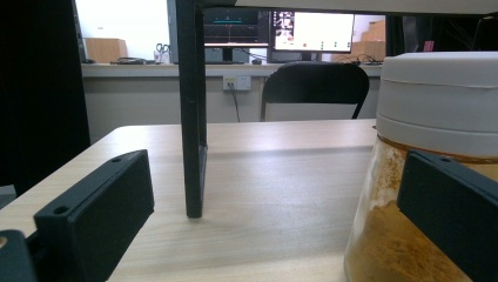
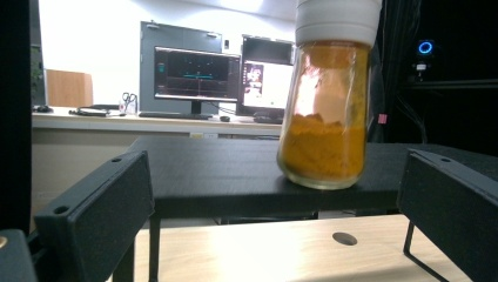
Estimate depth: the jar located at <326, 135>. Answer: About 7 inches.
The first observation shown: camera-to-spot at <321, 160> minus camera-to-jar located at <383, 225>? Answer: Roughly 10 inches farther from the camera.
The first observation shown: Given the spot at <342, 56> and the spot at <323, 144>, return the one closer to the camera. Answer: The spot at <323, 144>, I think.
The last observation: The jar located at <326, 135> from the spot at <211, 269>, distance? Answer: The distance is about 13 inches.
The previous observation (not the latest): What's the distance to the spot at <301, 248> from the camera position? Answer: It's 8 inches away.
